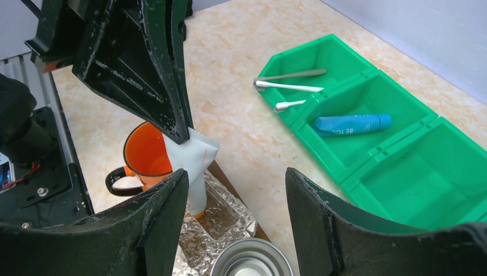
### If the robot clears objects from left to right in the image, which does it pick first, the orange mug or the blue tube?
the orange mug

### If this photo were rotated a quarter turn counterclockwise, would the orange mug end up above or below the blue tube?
below

